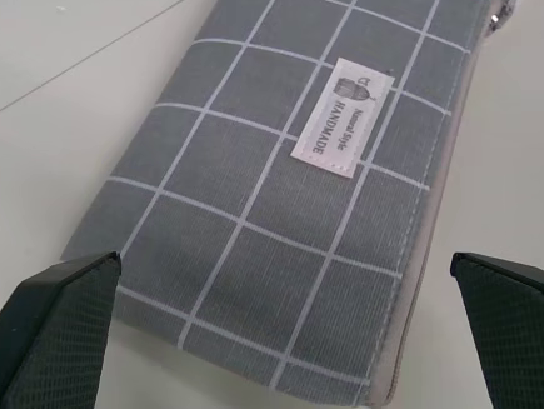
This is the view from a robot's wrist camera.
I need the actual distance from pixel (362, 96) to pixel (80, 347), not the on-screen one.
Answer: Around 15.0cm
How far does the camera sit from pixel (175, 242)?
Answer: Around 16.4cm
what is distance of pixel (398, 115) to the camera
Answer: Around 19.2cm
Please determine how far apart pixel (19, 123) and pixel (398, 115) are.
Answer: Around 17.7cm
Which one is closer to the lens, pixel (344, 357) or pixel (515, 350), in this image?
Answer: Pixel (515, 350)
